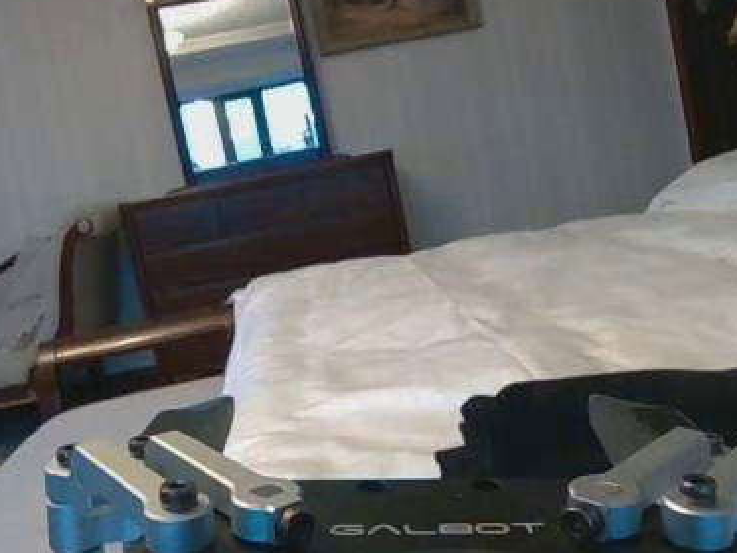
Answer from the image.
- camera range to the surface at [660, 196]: 1.9 m
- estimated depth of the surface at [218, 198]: 3.2 m
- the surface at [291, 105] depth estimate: 3.6 m
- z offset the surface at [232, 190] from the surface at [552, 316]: 2.3 m
